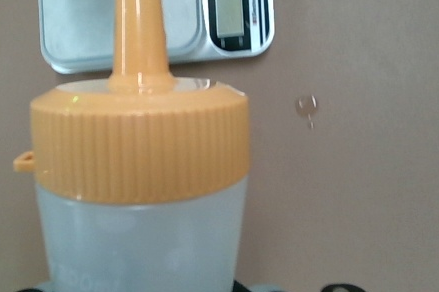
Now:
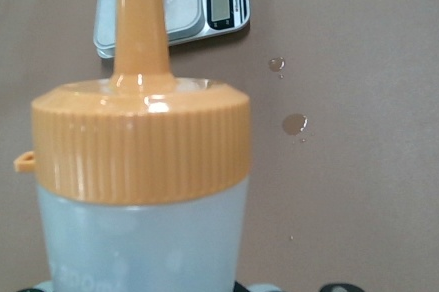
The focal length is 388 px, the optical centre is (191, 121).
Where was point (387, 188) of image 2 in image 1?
[433, 291]
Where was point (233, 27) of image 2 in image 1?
[249, 51]
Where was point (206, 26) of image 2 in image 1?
[208, 43]
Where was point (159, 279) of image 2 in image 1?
moved
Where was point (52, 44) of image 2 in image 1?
out of view
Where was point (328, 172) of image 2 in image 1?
[364, 263]
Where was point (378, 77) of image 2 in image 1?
out of view
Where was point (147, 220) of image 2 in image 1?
moved
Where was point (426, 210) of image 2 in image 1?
out of view
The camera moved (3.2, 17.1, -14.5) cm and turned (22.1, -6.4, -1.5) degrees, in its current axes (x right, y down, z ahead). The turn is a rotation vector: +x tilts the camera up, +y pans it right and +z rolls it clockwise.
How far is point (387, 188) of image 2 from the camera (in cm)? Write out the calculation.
In image 1: (433, 291)
Lens distortion: small
Corrected for the turn = (433, 291) rotated by (-22.1, 6.4, 1.5) degrees = (589, 565)
Parallax in y = 565 − 188 = 377 px
Pixels from centre = 565 − 121 = 444 px
Depth = (focal length × move down − pixels from centre × move ahead) / parallax = (388 × 17.1 − 444 × (-14.5)) / 377 = (6634.8 − (-6438)) / 377 = 13072.8 / 377 = 34.7 cm
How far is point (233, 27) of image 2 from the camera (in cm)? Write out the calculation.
In image 1: (249, 51)
Lens distortion: small
Corrected for the turn = (249, 51) rotated by (-22.1, 6.4, 1.5) degrees = (295, 205)
Parallax in y = 205 − 27 = 178 px
Pixels from centre = 205 − 121 = 84 px
Depth = (focal length × move down − pixels from centre × move ahead) / parallax = (388 × 17.1 − 84 × (-14.5)) / 178 = (6634.8 − (-1218)) / 178 = 7852.8 / 178 = 44.1 cm
